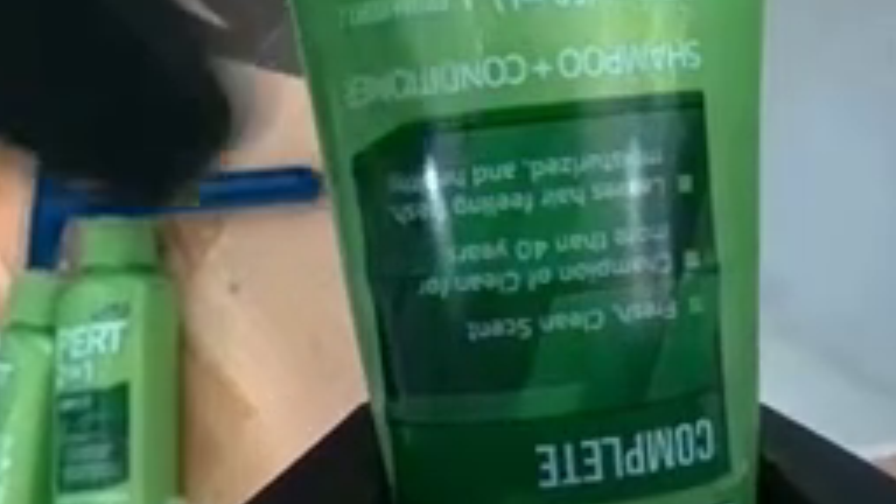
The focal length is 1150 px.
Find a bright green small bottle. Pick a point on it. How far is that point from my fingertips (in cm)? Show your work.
Where the fingertips would meet: pixel (587, 469), depth ≈ 10.9 cm
Bright green small bottle: pixel (551, 313), depth ≈ 8.1 cm
Ahead = object depth − fingertip depth = 8.1 − 10.9 = -2.8 cm
Right of the fingertips ≈ -0.5 cm
Down from the fingertips ≈ -1.6 cm
Straight-line distance = √(ahead² + right² + down²) = √((-2.8)² + (-0.5)² + (-1.6)²) = 3.3 cm
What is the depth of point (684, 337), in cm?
8.3
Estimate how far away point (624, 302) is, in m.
0.081
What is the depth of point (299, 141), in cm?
33.3
